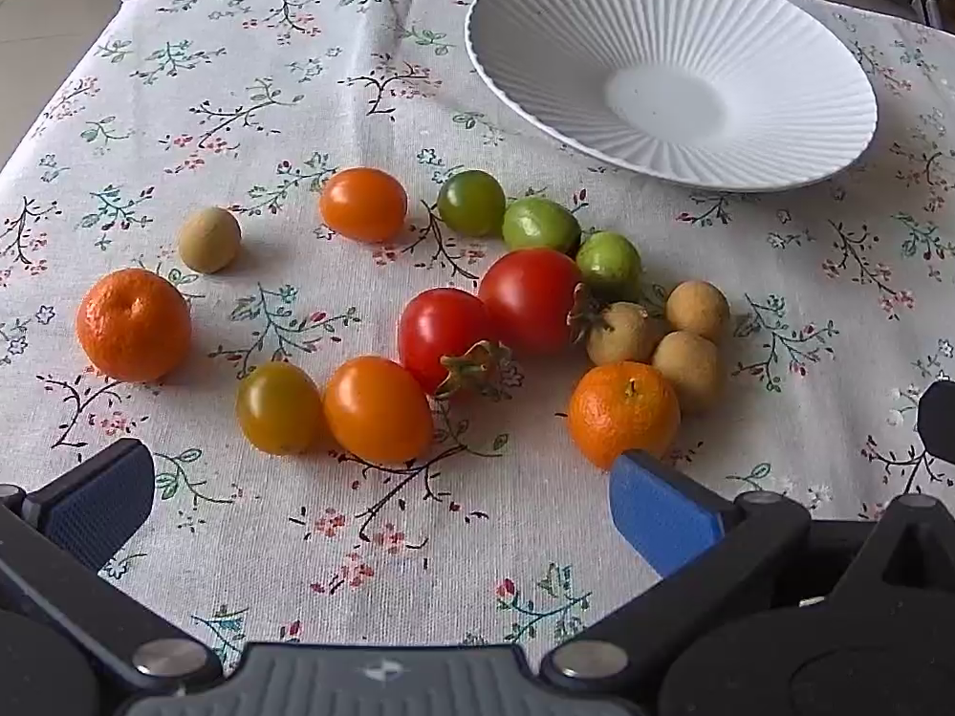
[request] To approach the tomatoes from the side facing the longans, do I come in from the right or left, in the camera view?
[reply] right
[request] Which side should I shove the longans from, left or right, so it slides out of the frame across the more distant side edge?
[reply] right
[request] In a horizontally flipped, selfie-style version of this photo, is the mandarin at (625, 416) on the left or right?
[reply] left
